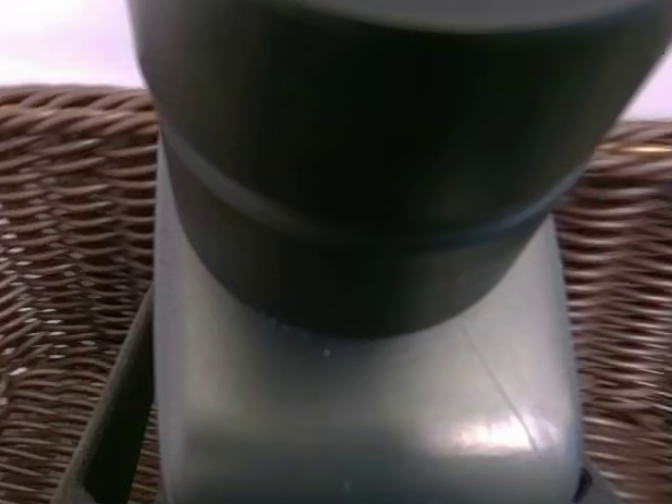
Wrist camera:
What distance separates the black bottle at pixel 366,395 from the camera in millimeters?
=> 69 mm
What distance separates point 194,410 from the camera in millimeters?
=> 67 mm
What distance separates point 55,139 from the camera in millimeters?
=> 183 mm
